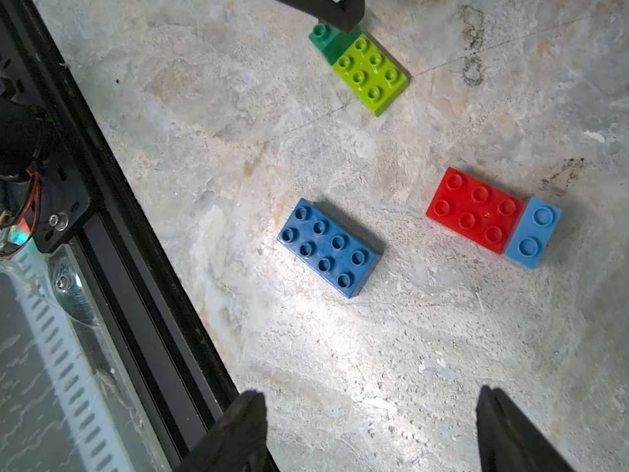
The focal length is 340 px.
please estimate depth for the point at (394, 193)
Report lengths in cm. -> 22.0
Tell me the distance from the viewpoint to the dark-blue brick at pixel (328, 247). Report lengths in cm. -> 21.7
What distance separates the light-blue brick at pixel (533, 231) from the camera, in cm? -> 15.6
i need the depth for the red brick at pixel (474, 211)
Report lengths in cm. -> 18.3
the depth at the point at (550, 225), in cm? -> 15.2
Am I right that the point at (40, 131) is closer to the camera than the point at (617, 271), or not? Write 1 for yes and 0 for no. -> 0
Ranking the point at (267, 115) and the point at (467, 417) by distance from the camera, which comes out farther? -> point at (267, 115)
